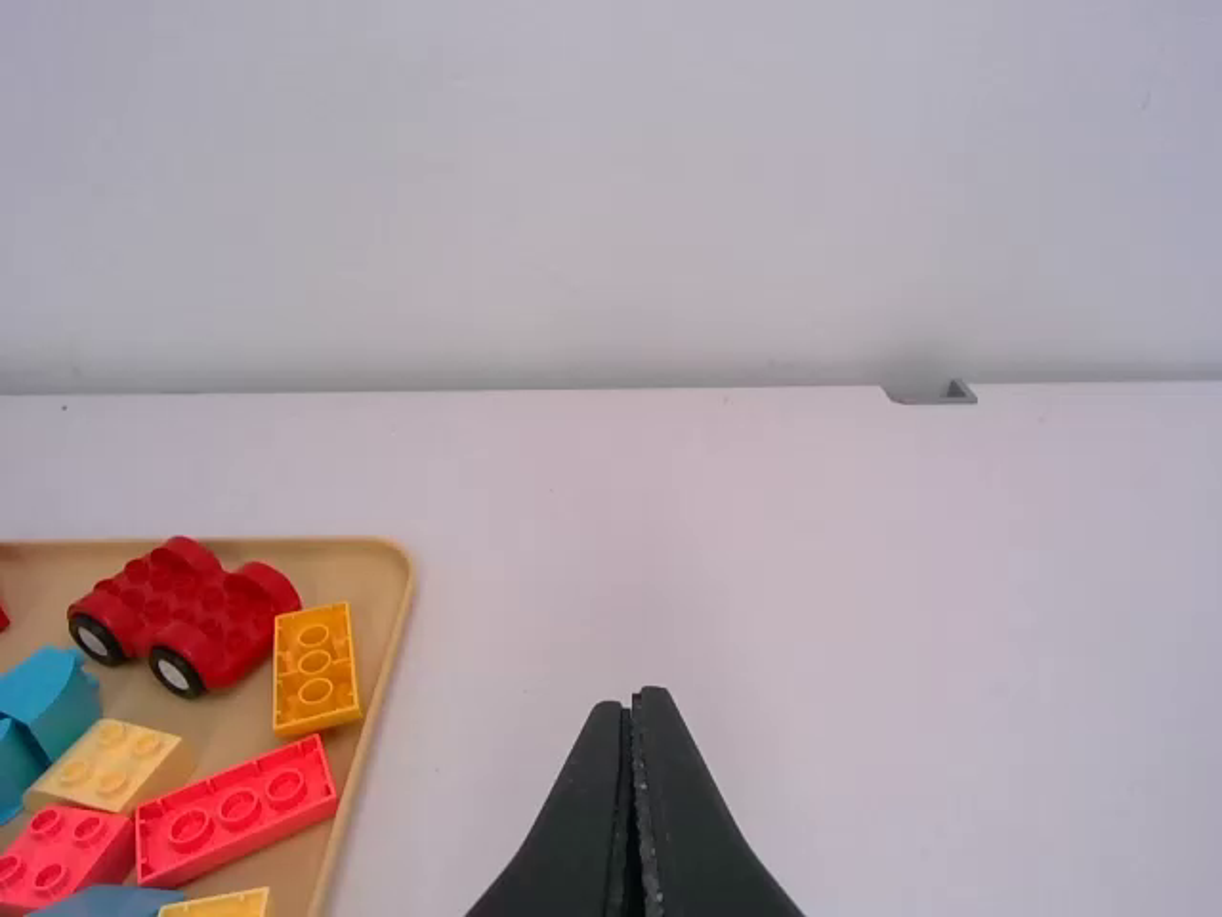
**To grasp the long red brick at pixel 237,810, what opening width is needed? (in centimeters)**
3.3

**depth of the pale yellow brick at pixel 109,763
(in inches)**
10.8

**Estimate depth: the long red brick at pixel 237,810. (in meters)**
0.267

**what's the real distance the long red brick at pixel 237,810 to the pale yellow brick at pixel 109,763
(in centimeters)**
5.4

